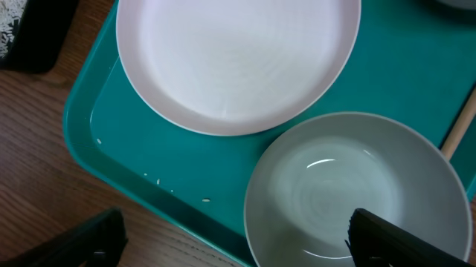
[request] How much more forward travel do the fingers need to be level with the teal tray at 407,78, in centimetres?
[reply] 10.7
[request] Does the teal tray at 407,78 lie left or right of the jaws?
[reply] right
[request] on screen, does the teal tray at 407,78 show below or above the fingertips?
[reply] above
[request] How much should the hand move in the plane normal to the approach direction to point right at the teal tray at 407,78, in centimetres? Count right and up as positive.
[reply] 12.6, 3.4
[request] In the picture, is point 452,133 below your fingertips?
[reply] no
